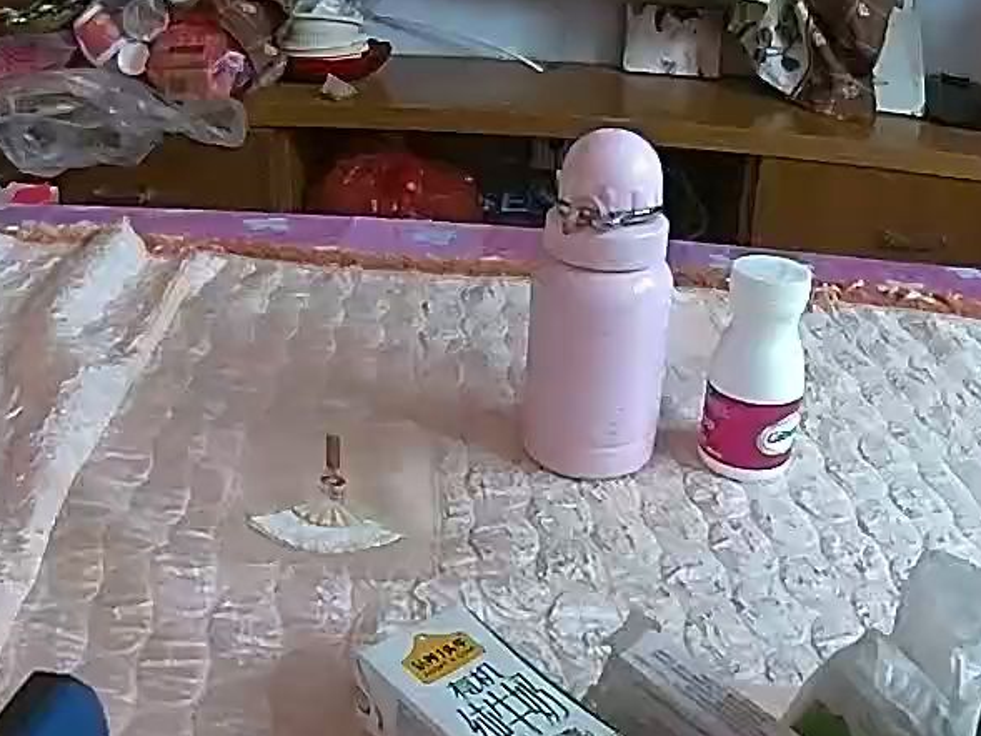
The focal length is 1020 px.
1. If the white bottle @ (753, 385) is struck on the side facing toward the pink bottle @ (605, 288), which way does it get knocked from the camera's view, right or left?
right
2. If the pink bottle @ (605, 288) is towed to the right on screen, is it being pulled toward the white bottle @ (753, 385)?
yes
